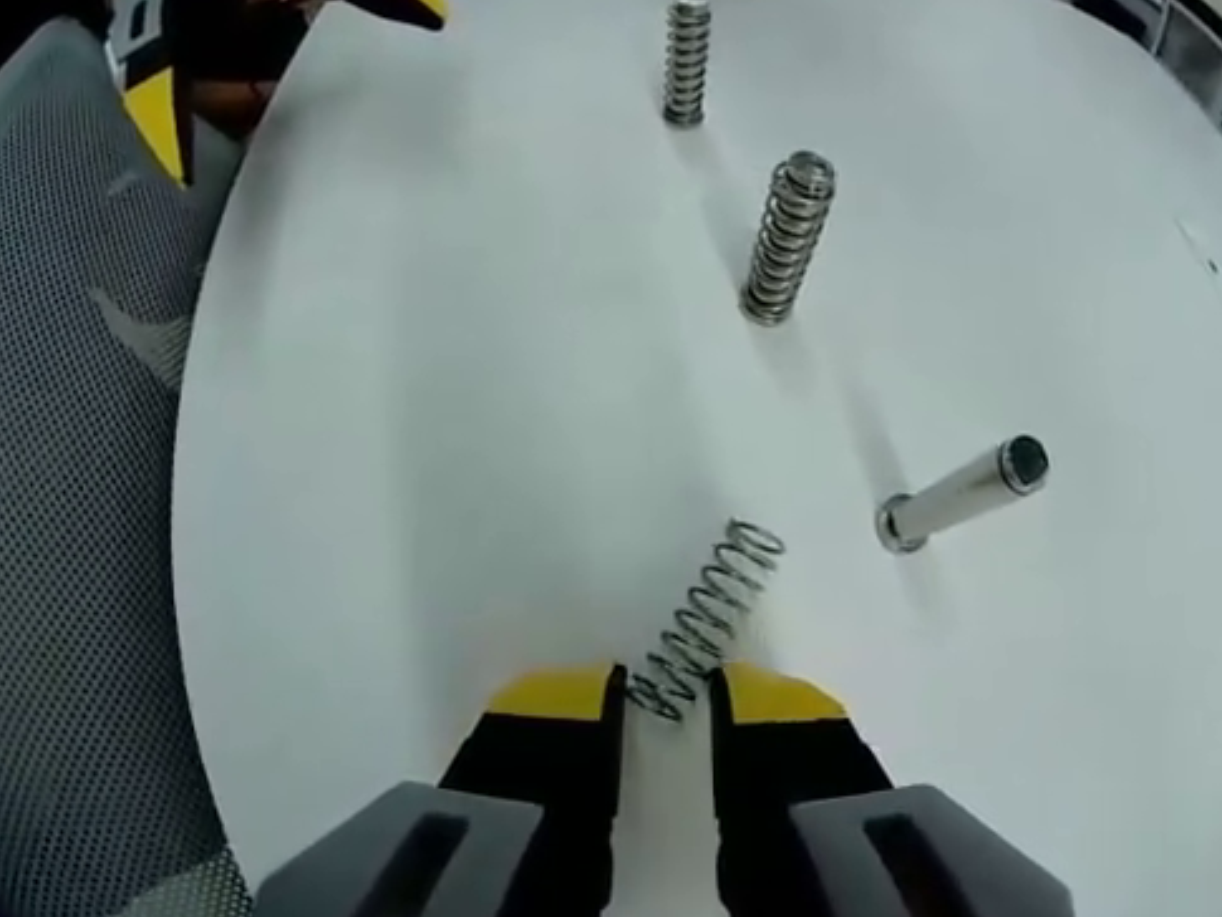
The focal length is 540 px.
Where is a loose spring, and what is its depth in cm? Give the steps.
Location: (716, 610)
Opposite edges: (680, 604), (734, 638)
Apparent size = sqrt((734 - 680)^2 + (638 - 604)^2) = 64 px
Real size: about 1.6 cm
Distance = focal length * real size / apparent size = 540 * 1.6 / 64 = 13.5 cm
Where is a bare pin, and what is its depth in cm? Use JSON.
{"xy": [963, 492], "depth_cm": 9.9}
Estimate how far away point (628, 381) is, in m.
0.15
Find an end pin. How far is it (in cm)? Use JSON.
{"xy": [686, 61], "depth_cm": 16.3}
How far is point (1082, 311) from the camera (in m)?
0.17
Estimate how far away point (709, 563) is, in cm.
13.3
